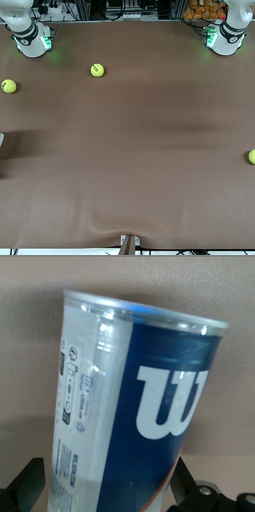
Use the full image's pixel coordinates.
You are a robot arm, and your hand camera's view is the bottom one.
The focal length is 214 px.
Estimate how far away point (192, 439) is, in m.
0.162
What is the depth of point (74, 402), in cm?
9.6
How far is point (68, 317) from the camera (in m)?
0.092
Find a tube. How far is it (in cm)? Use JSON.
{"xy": [107, 482], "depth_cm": 10.2}
